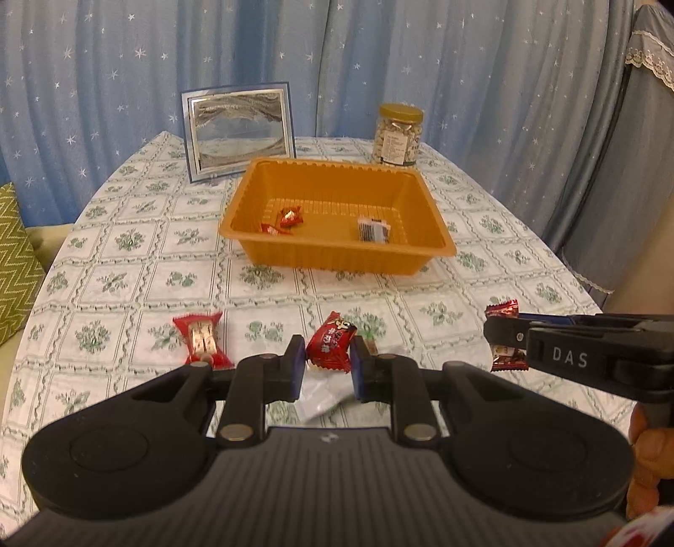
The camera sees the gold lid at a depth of 0.566 meters.
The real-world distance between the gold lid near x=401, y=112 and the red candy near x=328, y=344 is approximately 0.562 meters.
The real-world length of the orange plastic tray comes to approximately 0.272 meters.
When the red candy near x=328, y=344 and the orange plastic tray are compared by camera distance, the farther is the orange plastic tray.
